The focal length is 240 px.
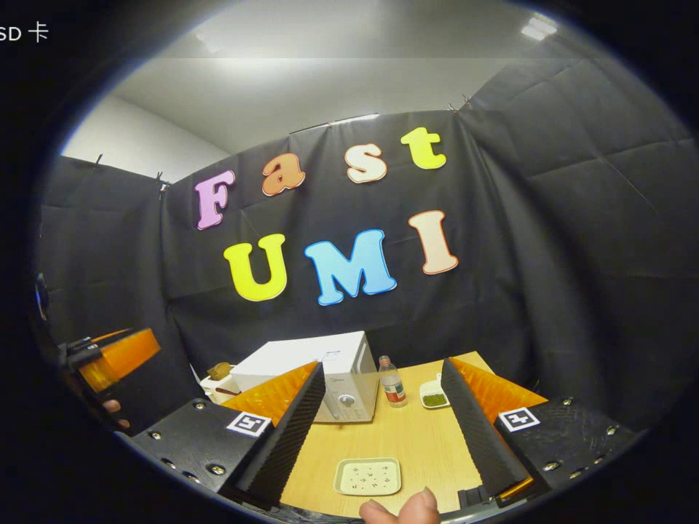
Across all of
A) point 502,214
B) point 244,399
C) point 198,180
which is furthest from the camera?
point 198,180

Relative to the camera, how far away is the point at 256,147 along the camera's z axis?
106.0 cm

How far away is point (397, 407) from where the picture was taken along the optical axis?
564 millimetres

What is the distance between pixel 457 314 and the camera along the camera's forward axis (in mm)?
866

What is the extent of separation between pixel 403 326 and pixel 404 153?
884 mm

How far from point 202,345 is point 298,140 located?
1.293 meters

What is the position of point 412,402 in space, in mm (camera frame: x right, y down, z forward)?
(178, 491, 574)

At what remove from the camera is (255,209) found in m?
1.025

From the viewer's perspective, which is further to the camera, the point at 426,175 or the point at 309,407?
the point at 426,175

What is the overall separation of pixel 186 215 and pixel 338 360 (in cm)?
115.9

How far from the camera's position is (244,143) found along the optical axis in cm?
238.1

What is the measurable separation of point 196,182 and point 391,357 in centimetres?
146.7

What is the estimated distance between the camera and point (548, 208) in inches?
23.11

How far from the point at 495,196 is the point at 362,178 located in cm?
60.8

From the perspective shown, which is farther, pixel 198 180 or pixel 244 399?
pixel 198 180

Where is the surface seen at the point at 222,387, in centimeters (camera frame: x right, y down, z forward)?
(-50.2, 52.3, 65.8)

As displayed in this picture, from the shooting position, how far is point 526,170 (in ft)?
2.102

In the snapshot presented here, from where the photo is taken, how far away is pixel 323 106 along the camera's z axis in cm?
196.7

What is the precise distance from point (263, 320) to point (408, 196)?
2.974ft

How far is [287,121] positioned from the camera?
2.188 meters

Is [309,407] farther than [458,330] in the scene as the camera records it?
No

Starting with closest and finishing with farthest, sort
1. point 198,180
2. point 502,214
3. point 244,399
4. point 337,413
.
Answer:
point 244,399 < point 337,413 < point 502,214 < point 198,180

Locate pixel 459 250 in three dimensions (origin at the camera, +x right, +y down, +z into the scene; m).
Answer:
(0.460, -0.056, 0.894)
